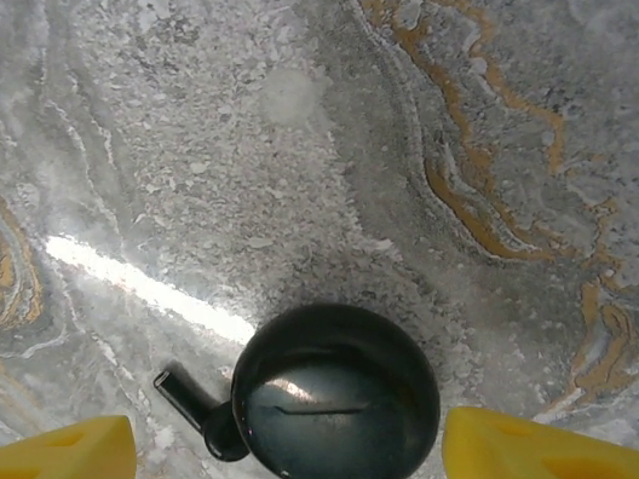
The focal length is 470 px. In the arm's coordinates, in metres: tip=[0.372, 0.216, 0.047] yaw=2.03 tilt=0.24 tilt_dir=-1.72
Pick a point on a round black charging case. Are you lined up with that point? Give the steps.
Round black charging case: pixel (335, 399)
Where the gripper would land: (298, 394)
Gap right in the picture ≈ 0.009 m
Gap up in the picture ≈ -0.001 m
Picture right, in the arm's axes = (cos(yaw), sin(yaw)) = (cos(2.03), sin(2.03)) = (-0.443, 0.896)
Picture up, in the arm's axes = (-sin(yaw), cos(yaw)) = (-0.896, -0.443)
Move = gap right × picture right + gap up × picture up = 0.009 × (-0.443, 0.896) + (-0.001) × (-0.896, -0.443) = (-0.003, 0.009) m
New position = tip + move = (0.372, 0.216) + (-0.003, 0.009) = (0.369, 0.225) m
Distance to move = √((-0.003)² + 0.009²) = 0.009 m
Lined up (within 0.02 m)? 0.009 < 0.02, so yes
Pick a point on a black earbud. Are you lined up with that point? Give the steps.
Black earbud: pixel (197, 414)
Where the gripper would land: (298, 394)
Gap right in the picture ≈ -0.031 m
Gap up in the picture ≈ -0.020 m
Picture right, in the arm's axes = (cos(yaw), sin(yaw)) = (cos(2.03), sin(2.03)) = (-0.443, 0.896)
Picture up, in the arm's axes = (-sin(yaw), cos(yaw)) = (-0.896, -0.443)
Move = gap right × picture right + gap up × picture up = -0.031 × (-0.443, 0.896) + (-0.020) × (-0.896, -0.443) = (0.032, -0.019) m
New position = tip + move = (0.372, 0.216) + (0.032, -0.019) = (0.404, 0.197) m
Distance to move = √(0.032² + (-0.019)²) = 0.037 m
Lined up (within 0.02 m)? 0.037 ≥ 0.02, so no
